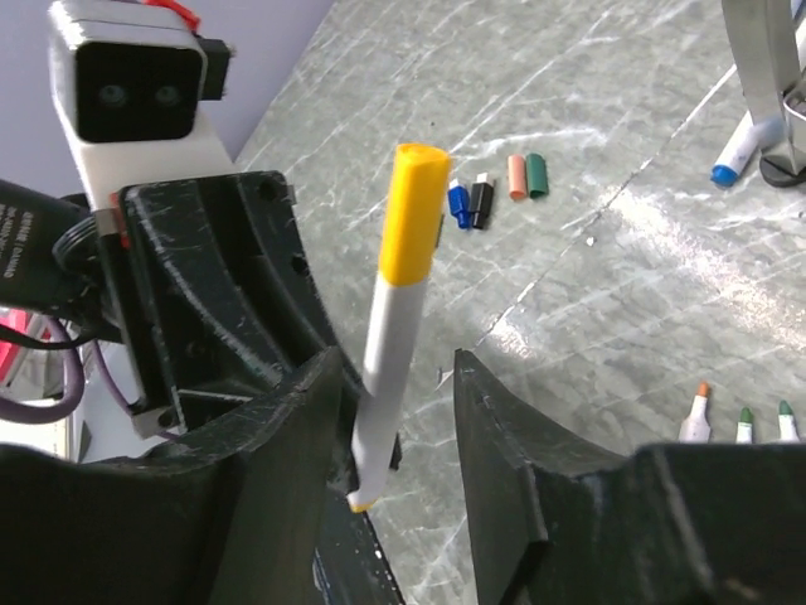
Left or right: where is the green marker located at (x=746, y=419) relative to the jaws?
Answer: Right.
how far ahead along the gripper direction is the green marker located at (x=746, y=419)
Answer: Approximately 1.0 in.
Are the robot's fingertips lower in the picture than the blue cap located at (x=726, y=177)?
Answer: Yes.
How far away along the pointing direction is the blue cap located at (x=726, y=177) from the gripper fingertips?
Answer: Approximately 5.4 in.
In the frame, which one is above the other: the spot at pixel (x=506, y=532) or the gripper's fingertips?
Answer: The gripper's fingertips.
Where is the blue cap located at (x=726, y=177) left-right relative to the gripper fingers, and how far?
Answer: Right by 6.7 in.
